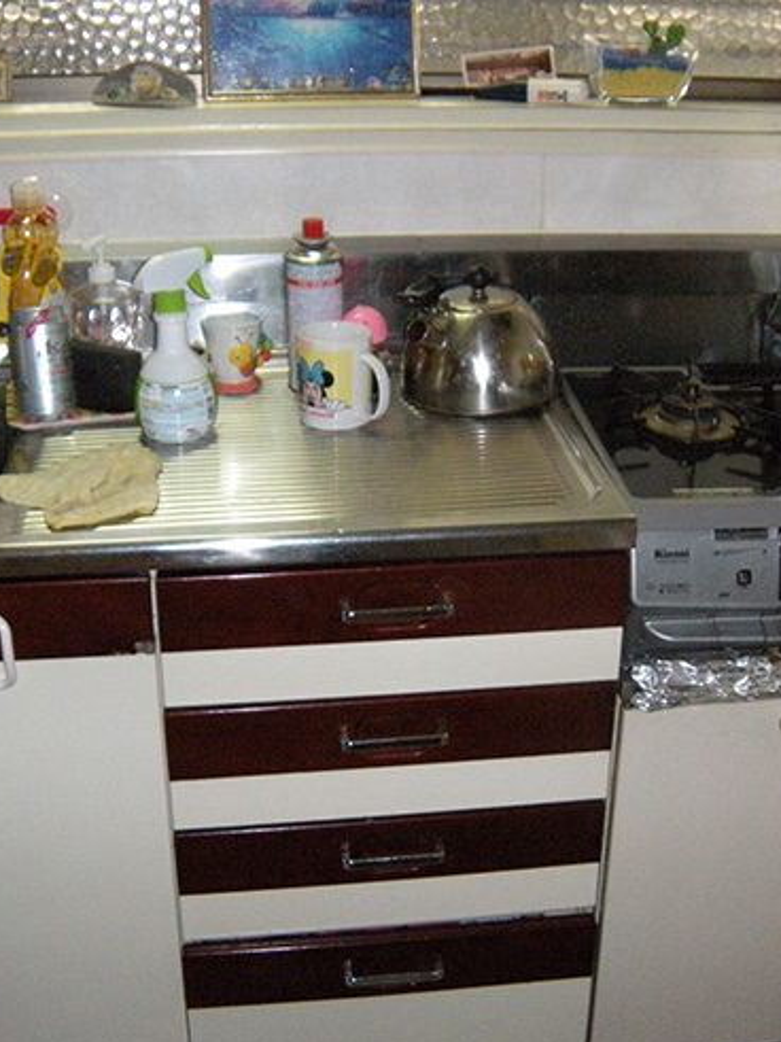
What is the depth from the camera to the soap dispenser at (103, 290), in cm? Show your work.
Edges: (104, 238), (105, 344)
Physical size across the line of sight: about 12.1 cm
Apparent size = sqrt((105 - 104)^2 + (344 - 238)^2) = 106 px
Focal length: about 1520 px
Distance from the camera = focal length * physical size / apparent size = 1520 * 12.1 / 106 = 173.5 cm
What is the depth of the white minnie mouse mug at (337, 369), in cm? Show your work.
Edges: (341, 320), (341, 432)
Physical size across the line of sight: about 12.7 cm
Apparent size = 432 - 320 = 112 px
Distance from the camera = focal length * physical size / apparent size = 1520 * 12.7 / 112 = 172.4 cm
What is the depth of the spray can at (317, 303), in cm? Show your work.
Edges: (295, 236), (295, 389)
Physical size across the line of sight: about 17.9 cm
Apparent size = 389 - 236 = 153 px
Distance from the camera = focal length * physical size / apparent size = 1520 * 17.9 / 153 = 177.8 cm
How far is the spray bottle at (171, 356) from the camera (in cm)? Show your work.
Edges: (176, 251), (176, 448)
Physical size across the line of sight: about 21.5 cm
Apparent size = 448 - 251 = 197 px
Distance from the camera = focal length * physical size / apparent size = 1520 * 21.5 / 197 = 165.9 cm
